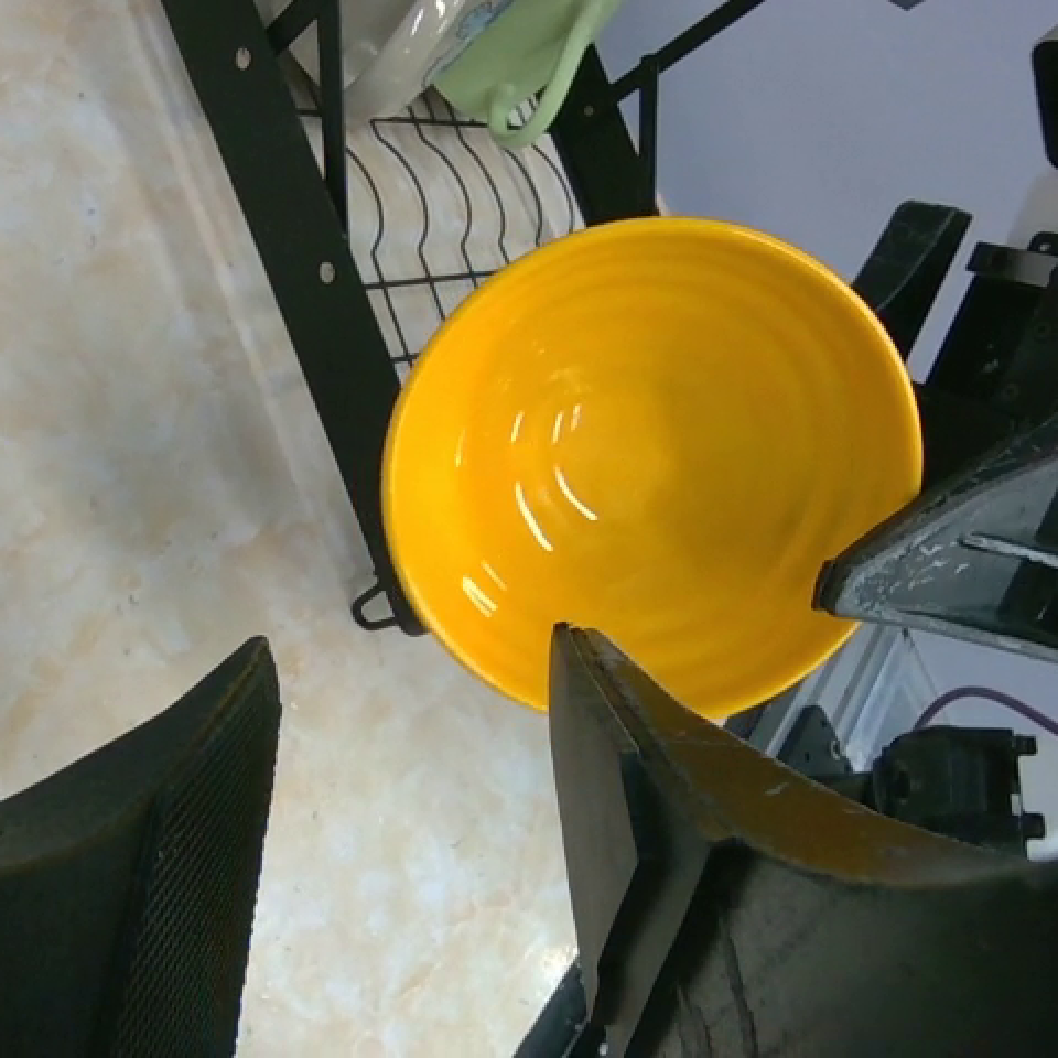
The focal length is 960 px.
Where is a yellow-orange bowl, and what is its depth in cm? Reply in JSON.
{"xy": [653, 441], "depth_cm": 24.3}
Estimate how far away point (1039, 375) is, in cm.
25.2
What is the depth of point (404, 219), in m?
0.518
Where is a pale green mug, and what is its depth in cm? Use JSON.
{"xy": [516, 65], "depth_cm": 50.5}
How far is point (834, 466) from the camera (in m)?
0.228
